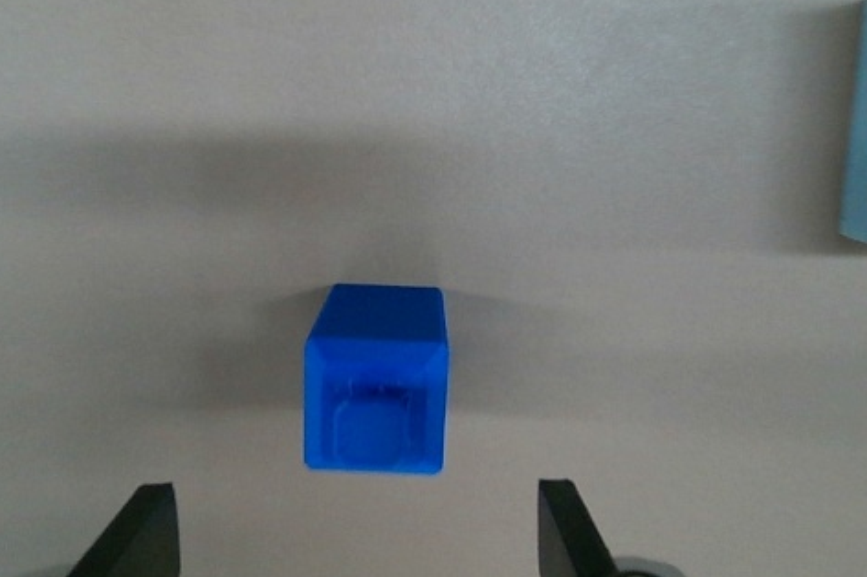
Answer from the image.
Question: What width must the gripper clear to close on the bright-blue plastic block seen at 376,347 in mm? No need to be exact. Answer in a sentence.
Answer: In reality, the bright-blue plastic block seen at 376,347 is 46 mm wide.

